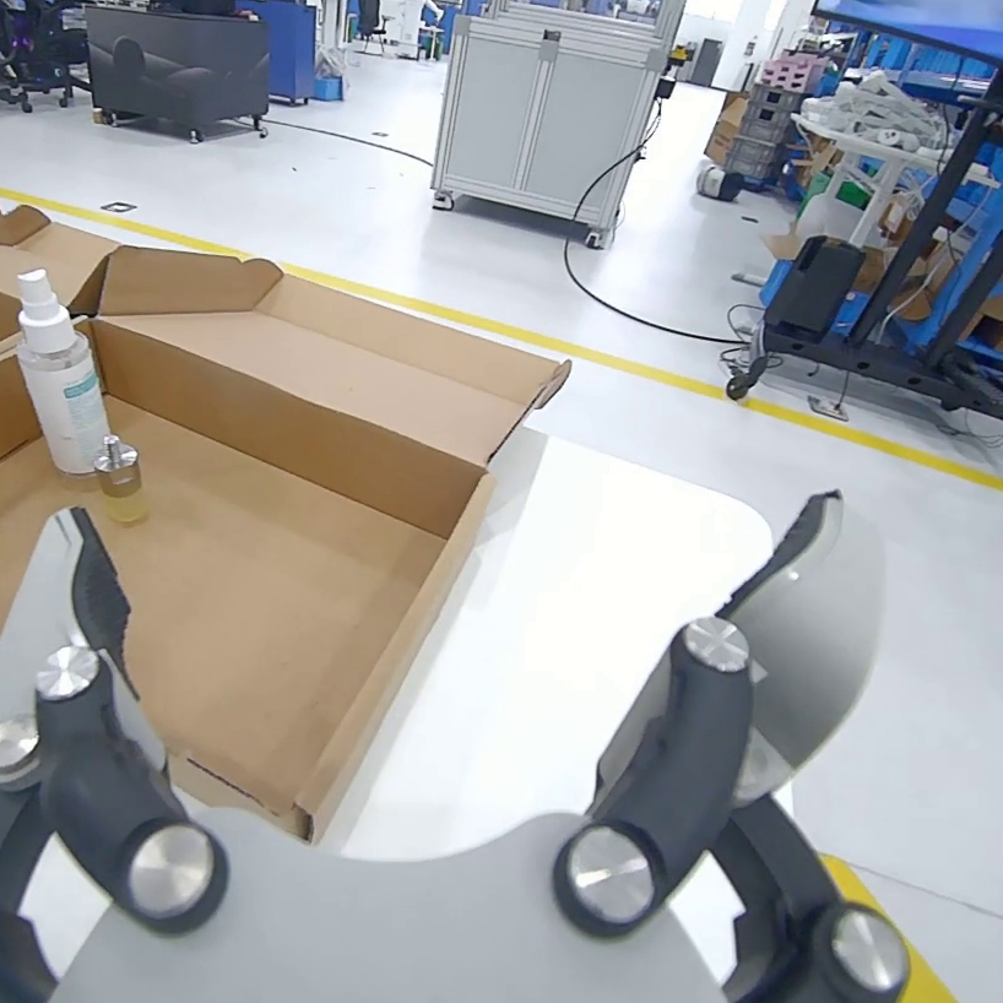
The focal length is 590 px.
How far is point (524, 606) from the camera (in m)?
0.384
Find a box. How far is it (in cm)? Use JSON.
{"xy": [315, 438], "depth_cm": 40.7}
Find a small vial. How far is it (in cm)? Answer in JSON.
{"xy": [119, 473], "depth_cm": 35.5}
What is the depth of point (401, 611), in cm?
35.7
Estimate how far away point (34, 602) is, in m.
0.095
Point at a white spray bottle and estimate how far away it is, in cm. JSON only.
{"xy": [53, 357], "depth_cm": 34.2}
